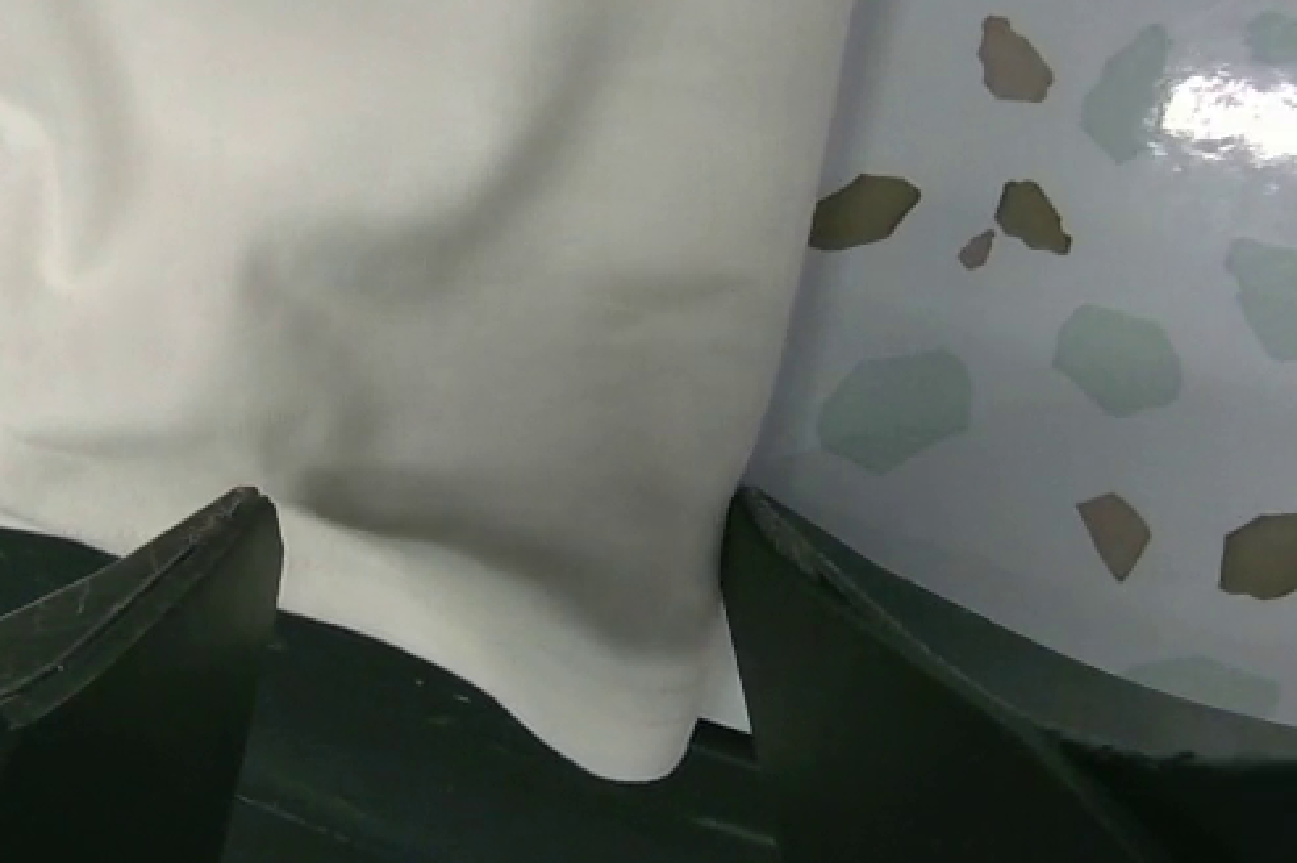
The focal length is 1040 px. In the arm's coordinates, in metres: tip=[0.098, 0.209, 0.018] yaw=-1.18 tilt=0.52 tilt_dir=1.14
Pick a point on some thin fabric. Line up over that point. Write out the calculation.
Thin fabric: at (159, 122)
Going straight down, the gripper lands at: (497, 508)
Error right in the picture ≈ -0.052 m
Error up in the picture ≈ 0.050 m
Picture right, in the arm's axes = (cos(yaw), sin(yaw)) = (cos(-1.18), sin(-1.18)) = (0.381, -0.925)
Picture up, in the arm's axes = (-sin(yaw), cos(yaw)) = (0.925, 0.381)
Move = error right × picture right + error up × picture up = -0.052 × (0.381, -0.925) + 0.050 × (0.925, 0.381) = (0.026, 0.067) m
New position = tip + move = (0.098, 0.209) + (0.026, 0.067) = (0.124, 0.276) m
Distance to move = √(0.026² + 0.067²) = 0.072 m
Already lined up (within 0.02 m)? 0.072 ≥ 0.02, so no
